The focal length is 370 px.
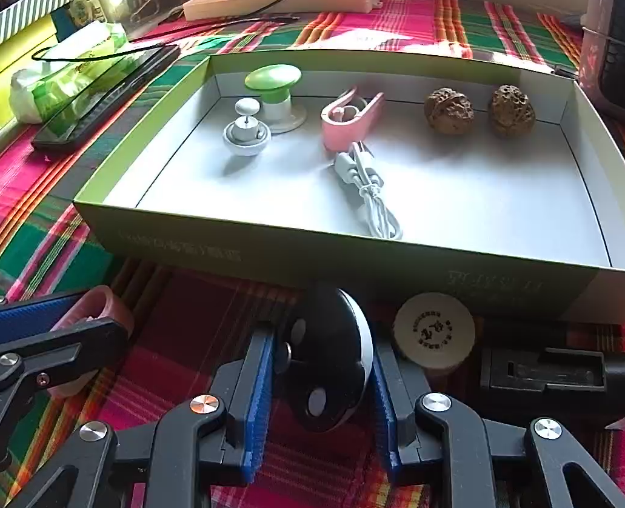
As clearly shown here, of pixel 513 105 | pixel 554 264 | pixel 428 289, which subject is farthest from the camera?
pixel 513 105

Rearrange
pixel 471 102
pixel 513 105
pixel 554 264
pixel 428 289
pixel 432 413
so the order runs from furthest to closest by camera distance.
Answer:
pixel 471 102
pixel 513 105
pixel 428 289
pixel 554 264
pixel 432 413

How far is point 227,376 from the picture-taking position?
0.307 ft

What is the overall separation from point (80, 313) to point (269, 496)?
0.331 ft

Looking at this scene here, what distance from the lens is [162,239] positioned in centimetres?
14.1

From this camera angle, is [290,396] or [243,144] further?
[243,144]

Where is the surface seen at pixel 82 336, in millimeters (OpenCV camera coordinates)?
(-81, 30, 112)

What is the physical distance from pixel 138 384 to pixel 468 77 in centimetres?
23.1

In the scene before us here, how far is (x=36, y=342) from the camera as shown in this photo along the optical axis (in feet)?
0.322

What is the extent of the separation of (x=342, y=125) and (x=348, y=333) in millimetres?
118

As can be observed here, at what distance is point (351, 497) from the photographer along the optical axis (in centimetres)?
9.8

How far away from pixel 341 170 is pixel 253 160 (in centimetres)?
5.1

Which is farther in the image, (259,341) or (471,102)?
(471,102)

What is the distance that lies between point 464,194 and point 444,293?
6.8 cm

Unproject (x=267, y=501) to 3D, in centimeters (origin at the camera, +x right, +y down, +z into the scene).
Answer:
(-1.4, 7.8, 9.9)

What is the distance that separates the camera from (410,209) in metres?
0.163

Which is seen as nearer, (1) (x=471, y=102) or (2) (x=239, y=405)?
(2) (x=239, y=405)

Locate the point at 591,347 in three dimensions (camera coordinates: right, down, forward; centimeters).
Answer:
(10.9, 3.8, 11.3)

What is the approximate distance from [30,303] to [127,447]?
0.300 feet

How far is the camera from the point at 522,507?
5.7 cm

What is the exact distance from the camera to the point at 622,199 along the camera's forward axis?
12.2 cm

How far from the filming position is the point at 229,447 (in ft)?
0.234

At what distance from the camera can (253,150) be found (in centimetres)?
19.0
